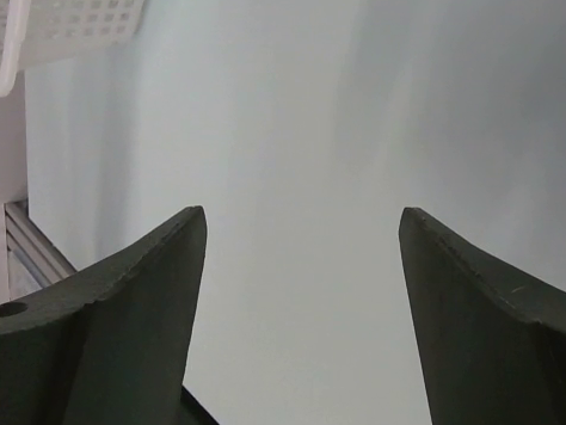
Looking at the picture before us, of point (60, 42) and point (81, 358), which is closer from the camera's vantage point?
point (81, 358)

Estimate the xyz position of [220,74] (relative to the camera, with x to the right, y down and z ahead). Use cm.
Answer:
(-4.4, -9.9, 33.3)

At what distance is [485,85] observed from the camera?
21.6 centimetres

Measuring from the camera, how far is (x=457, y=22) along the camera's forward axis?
8.73 inches

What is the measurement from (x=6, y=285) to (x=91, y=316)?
2.306 ft

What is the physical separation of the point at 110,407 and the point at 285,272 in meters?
0.23

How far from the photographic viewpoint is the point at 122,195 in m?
0.44

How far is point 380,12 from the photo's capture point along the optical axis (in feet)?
0.81

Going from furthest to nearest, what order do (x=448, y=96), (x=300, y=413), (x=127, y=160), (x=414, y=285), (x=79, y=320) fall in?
(x=127, y=160) → (x=300, y=413) → (x=448, y=96) → (x=414, y=285) → (x=79, y=320)

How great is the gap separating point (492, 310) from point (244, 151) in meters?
0.26

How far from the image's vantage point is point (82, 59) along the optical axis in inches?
18.14

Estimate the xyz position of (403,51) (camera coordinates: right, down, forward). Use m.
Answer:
(0.062, -0.084, 0.242)

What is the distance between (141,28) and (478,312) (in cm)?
37.5

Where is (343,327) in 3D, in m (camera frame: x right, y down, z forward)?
(0.036, 0.068, 0.284)

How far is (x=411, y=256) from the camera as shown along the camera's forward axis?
0.14 m

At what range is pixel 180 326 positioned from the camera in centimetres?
12.3

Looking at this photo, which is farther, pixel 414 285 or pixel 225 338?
pixel 225 338

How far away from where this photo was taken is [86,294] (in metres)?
0.09

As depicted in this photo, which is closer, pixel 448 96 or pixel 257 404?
pixel 448 96

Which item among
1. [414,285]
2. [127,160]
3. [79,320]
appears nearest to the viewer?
[79,320]

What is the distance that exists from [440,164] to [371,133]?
43mm

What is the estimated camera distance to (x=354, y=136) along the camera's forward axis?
26.6 cm
